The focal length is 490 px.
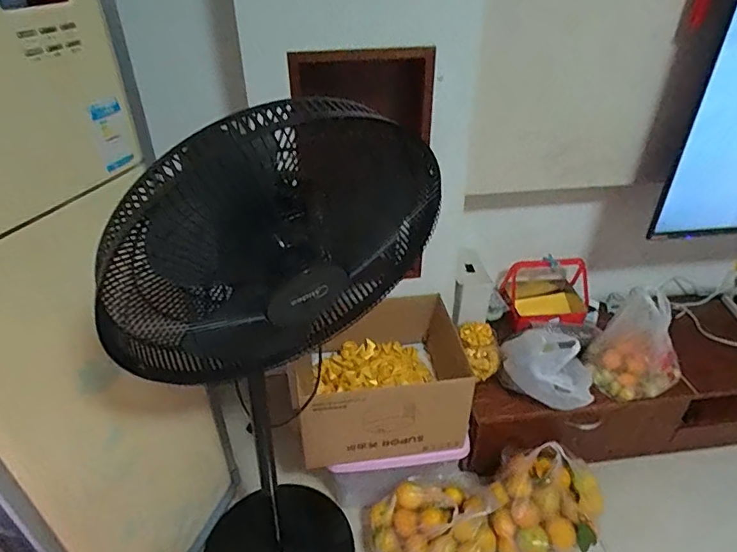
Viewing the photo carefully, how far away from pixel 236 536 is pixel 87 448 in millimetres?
620

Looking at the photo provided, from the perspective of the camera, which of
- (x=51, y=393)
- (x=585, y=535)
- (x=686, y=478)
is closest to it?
(x=51, y=393)

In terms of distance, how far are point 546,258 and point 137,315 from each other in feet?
4.08

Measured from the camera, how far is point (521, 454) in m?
1.28

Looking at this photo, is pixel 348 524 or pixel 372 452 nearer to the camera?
pixel 372 452

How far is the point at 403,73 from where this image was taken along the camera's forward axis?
3.476 feet

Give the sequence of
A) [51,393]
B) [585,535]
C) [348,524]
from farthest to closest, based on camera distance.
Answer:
[348,524] > [585,535] > [51,393]

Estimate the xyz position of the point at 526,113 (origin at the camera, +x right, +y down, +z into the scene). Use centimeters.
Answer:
(40.0, -41.3, 125.1)

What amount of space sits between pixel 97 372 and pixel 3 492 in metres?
0.22

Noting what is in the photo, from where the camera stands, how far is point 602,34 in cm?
118.0

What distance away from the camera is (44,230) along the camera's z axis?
2.348 feet

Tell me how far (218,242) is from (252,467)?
97.9 centimetres

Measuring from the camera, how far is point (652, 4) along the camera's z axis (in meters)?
1.15

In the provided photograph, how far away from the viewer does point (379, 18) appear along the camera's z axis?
104.5cm

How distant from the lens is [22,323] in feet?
2.49

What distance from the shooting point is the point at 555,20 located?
1.14 metres

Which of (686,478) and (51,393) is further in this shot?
(686,478)

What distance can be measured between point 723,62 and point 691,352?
0.83 metres

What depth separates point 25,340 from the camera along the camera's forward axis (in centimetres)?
76.9

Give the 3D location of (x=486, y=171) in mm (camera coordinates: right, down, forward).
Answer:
(310, -274, 1293)

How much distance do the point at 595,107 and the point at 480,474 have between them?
3.363 feet

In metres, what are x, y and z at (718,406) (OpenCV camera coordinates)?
(1.020, 0.380, 1.439)

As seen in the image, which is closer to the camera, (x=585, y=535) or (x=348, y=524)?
(x=585, y=535)
